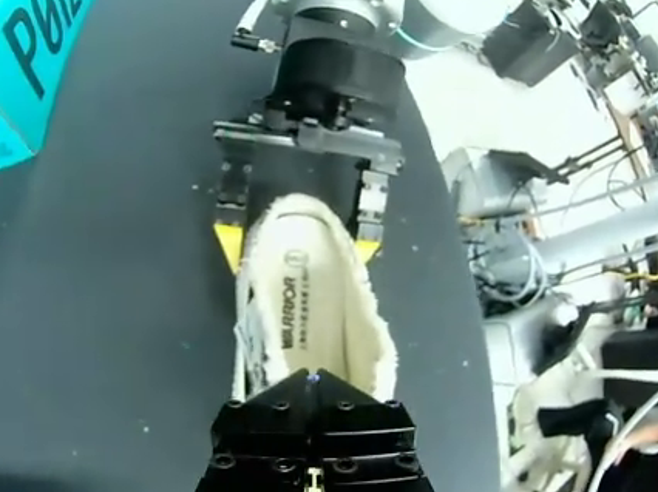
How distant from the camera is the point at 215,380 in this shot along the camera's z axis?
0.720ft

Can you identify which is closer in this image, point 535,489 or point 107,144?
point 107,144

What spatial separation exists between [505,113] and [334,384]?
2.16 metres

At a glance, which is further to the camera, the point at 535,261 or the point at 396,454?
the point at 535,261

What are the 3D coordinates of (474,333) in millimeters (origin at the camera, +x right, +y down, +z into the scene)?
(154, 90, 309)

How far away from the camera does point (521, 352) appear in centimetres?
88.0

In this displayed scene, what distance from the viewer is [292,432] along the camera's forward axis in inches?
2.81

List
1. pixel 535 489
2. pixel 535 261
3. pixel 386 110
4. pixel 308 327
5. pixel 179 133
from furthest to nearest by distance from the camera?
pixel 535 489 > pixel 535 261 > pixel 179 133 > pixel 308 327 > pixel 386 110

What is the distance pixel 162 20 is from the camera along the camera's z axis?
0.938 ft

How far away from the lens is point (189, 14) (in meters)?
0.30

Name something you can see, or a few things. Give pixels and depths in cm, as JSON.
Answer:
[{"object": "shoe", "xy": [312, 303], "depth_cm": 22.6}]

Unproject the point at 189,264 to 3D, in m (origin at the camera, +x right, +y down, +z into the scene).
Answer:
(-0.107, 0.014, 0.236)

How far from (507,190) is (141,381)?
3.797 ft

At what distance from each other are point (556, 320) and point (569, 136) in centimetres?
196.5

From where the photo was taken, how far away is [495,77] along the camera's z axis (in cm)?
180.4

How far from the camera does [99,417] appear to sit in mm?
179

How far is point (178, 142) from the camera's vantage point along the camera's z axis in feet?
0.84

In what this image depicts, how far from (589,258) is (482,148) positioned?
557 mm
